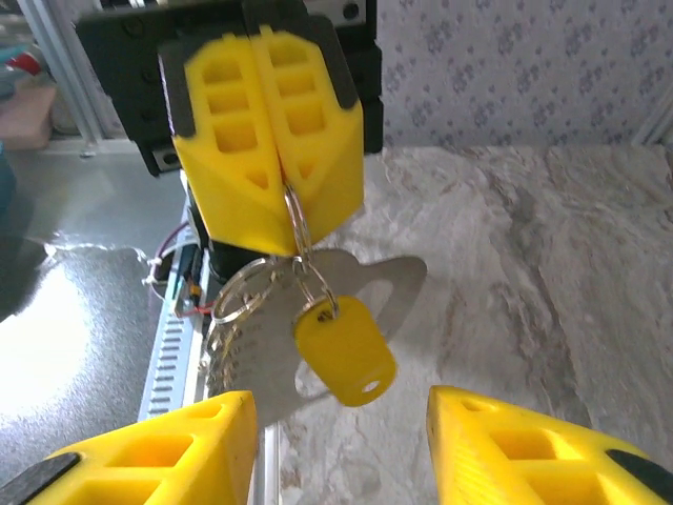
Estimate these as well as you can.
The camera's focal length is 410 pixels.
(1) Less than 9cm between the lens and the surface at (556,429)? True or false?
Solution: true
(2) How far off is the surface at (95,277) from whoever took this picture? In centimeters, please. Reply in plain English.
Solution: Along the camera's viewing axis, the surface at (95,277) is 48.7cm out.
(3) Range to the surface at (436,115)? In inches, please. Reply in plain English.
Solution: Seen from the camera, the surface at (436,115) lies at a depth of 28.7in.
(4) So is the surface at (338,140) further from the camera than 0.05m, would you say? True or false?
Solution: true
